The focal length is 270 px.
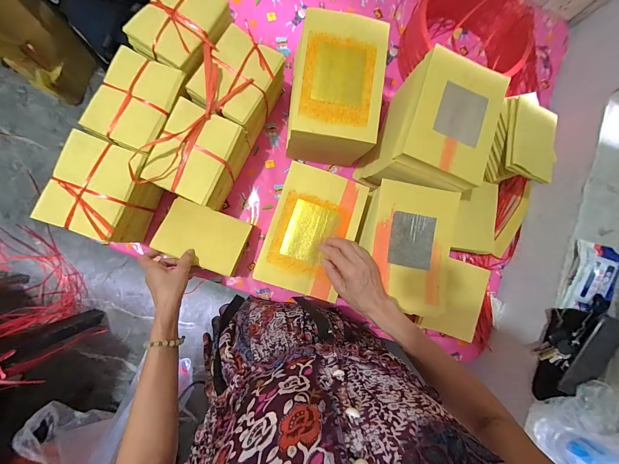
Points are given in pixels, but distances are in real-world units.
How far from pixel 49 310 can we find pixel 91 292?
172mm

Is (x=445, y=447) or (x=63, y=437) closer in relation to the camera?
(x=445, y=447)

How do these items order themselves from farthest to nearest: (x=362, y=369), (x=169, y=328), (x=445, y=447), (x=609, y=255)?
(x=609, y=255), (x=169, y=328), (x=362, y=369), (x=445, y=447)

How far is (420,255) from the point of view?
531 mm

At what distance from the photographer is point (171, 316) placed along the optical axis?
432 millimetres

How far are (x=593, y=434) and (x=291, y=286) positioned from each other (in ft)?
1.948

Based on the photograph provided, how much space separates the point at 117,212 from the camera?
0.459m

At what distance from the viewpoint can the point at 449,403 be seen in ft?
1.250

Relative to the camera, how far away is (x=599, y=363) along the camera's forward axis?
508 mm

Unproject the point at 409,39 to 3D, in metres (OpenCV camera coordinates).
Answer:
(0.235, -0.452, 0.634)

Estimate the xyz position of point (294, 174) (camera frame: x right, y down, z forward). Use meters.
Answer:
(-0.028, -0.109, 0.510)

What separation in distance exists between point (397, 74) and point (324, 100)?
1.078 feet

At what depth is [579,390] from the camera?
0.501 meters

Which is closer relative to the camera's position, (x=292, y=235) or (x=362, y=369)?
(x=362, y=369)

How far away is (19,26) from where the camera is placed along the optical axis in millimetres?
911

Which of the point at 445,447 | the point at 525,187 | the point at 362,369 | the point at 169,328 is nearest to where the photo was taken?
the point at 445,447

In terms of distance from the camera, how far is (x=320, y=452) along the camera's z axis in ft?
0.653

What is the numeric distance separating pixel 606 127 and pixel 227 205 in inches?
35.18

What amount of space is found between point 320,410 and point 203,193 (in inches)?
15.61

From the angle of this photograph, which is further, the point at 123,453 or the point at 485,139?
the point at 485,139

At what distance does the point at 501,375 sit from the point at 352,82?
2.296 ft

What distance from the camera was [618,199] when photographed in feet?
1.919

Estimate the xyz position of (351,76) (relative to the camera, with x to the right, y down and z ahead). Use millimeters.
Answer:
(77, -286, 494)
